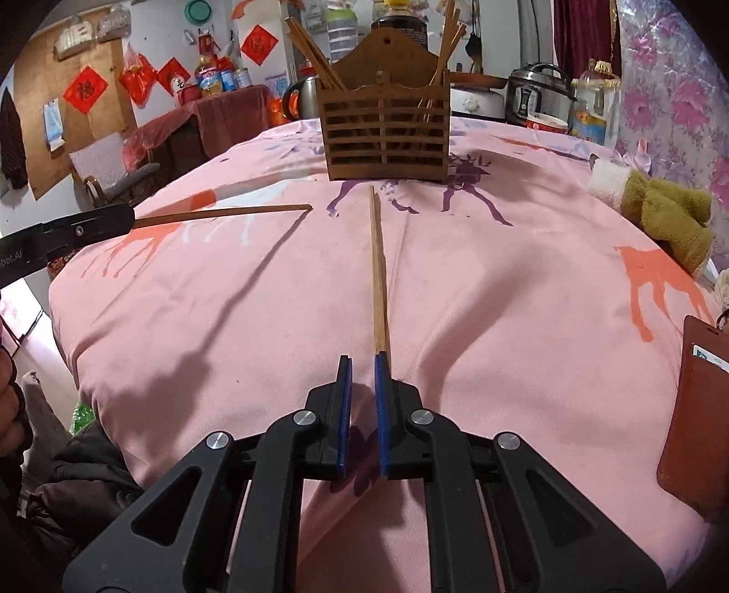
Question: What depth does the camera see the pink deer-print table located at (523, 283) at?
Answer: around 6.3 in

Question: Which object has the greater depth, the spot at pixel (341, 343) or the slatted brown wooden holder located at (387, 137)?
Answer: the slatted brown wooden holder located at (387, 137)

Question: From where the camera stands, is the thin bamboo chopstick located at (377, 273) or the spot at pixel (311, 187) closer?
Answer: the thin bamboo chopstick located at (377, 273)

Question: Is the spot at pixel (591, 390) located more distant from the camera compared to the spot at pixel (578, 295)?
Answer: nope

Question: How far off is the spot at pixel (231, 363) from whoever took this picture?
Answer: around 5.5 in

